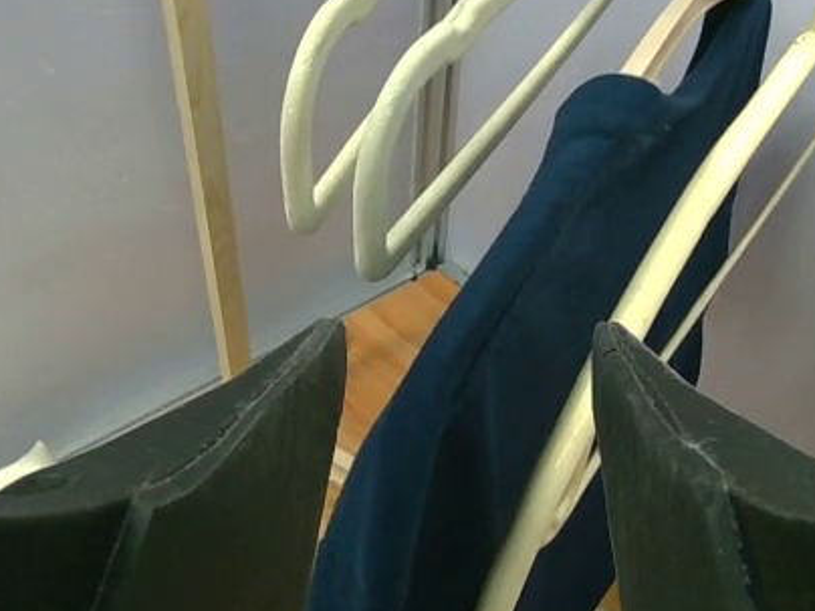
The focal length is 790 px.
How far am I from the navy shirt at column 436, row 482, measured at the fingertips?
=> Roughly 47 millimeters
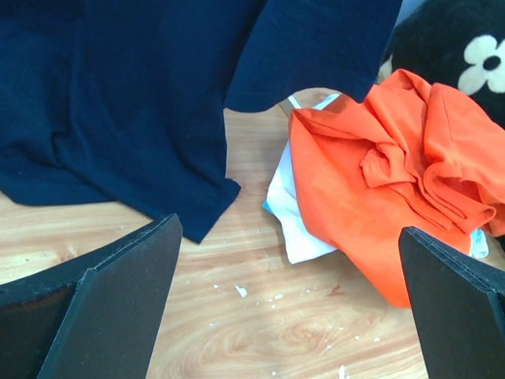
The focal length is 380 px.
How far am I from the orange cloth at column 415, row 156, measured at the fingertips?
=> Roughly 312 millimeters
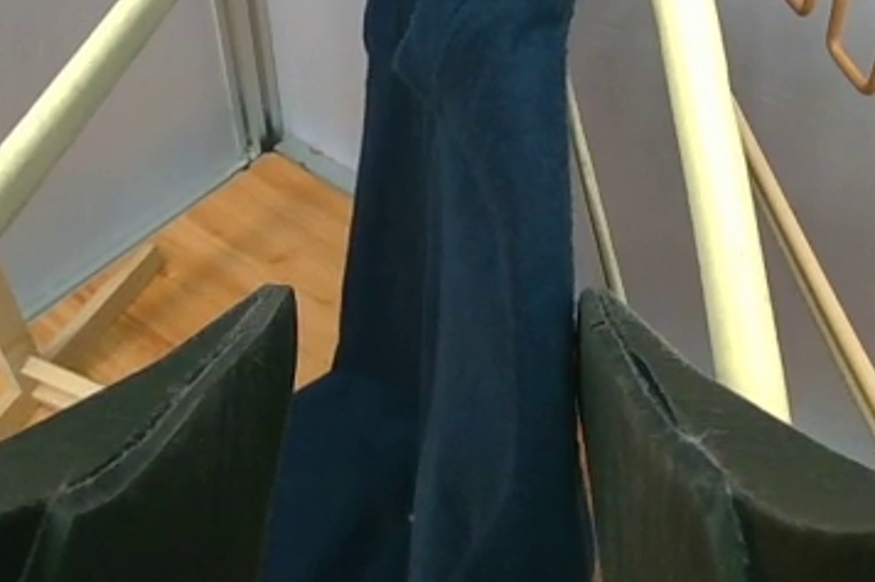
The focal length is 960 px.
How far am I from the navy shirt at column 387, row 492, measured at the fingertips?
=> Roughly 425 millimeters
